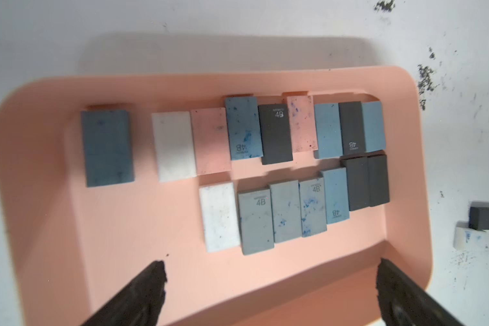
Q: What is the true 3D distance from the white eraser at pixel 170,123 to the salmon-pink storage box at pixel 295,293? Round it.
A: 7 inches.
